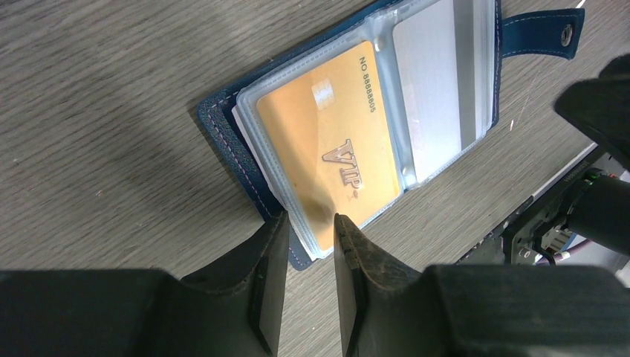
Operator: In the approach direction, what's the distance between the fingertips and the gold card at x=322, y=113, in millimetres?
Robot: About 22 millimeters along the axis.
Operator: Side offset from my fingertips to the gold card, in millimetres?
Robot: About 6 millimeters right, I think.
